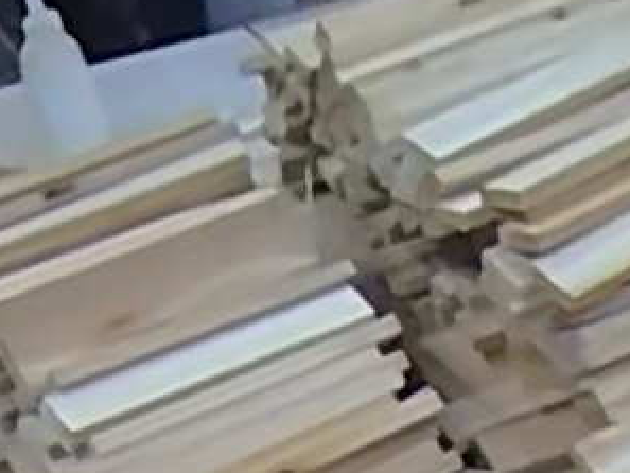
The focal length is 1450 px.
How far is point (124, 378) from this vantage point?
0.662 m

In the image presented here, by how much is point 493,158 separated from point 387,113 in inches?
3.69

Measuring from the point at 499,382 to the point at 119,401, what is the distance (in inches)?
7.59

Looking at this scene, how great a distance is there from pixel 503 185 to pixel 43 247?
0.846 feet

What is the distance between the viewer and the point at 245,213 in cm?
75.9

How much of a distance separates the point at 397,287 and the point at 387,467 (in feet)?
0.749

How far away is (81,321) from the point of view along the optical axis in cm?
68.6

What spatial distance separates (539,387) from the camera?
2.293ft

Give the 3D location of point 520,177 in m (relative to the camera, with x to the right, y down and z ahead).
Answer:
(0.089, -0.026, 0.628)

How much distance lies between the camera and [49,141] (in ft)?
4.116

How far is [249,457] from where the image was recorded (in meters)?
0.627

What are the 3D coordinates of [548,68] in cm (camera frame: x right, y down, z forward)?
(11.9, -8.6, 73.7)

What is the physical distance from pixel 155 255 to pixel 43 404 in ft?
0.376

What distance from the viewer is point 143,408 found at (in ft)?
2.130

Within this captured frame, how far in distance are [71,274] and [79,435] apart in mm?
108

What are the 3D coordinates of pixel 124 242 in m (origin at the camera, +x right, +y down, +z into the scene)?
(-0.097, 0.003, 0.757)

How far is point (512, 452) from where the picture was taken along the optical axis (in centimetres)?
68.4

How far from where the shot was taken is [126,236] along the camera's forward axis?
76.0 cm
